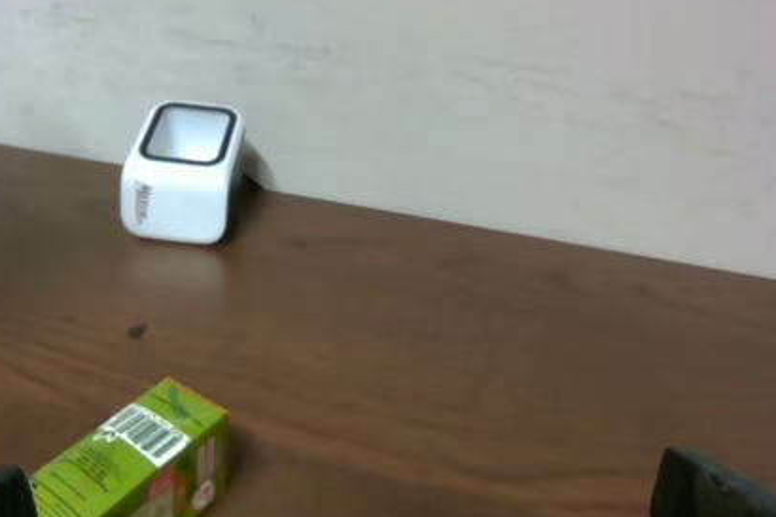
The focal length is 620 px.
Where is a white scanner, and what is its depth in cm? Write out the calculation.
Position in the image: (182, 160)
Edges: (125, 164), (239, 178)
Size in pixels = √((239 − 125)² + (178 − 164)²) = 115 px
Actual size ≈ 8.9 cm
Depth = focal length × actual size / size in pixels = 620 × 8.9 / 115 = 48.0 cm
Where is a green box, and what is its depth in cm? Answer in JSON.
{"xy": [129, 487], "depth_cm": 22.1}
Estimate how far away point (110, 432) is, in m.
0.242
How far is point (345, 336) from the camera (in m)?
0.415
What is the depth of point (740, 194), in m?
0.516
